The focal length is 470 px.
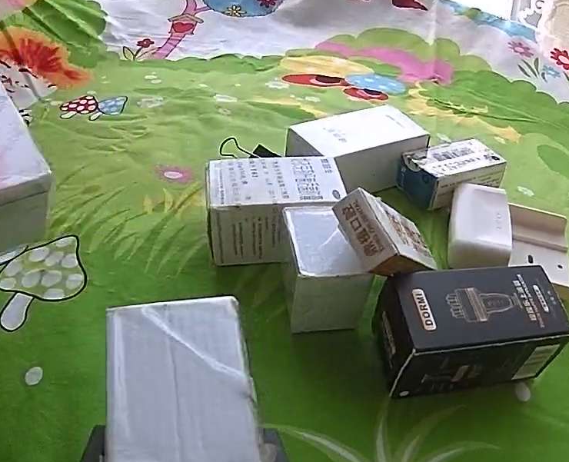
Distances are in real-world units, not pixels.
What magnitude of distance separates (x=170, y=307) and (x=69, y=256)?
0.158 m

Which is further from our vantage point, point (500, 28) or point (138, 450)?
point (500, 28)

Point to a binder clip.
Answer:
(241, 150)

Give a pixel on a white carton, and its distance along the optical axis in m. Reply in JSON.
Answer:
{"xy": [253, 211], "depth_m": 0.222}

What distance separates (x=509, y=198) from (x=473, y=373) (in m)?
0.169

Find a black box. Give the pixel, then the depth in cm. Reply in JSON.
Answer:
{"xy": [472, 330], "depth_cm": 17.4}

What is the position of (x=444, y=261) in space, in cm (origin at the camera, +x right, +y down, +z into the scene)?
(9.0, 1.4, 25.5)

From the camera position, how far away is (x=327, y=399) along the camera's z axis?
0.192m

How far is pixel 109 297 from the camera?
0.732ft

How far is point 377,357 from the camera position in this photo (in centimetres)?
20.8

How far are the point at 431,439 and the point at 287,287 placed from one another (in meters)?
0.094

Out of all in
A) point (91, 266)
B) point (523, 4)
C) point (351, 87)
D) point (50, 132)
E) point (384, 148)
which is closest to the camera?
point (91, 266)

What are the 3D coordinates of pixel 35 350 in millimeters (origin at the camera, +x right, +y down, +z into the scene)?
(-117, 54, 196)

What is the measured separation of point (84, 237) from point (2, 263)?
5.2 cm

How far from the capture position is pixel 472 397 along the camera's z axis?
0.638ft

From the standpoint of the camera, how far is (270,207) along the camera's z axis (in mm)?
221

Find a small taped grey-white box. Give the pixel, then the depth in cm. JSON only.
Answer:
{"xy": [176, 392], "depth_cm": 9.7}

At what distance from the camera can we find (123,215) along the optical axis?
26.9 cm

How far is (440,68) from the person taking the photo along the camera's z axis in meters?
0.459

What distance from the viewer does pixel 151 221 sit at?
267mm

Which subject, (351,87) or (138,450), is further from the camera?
(351,87)
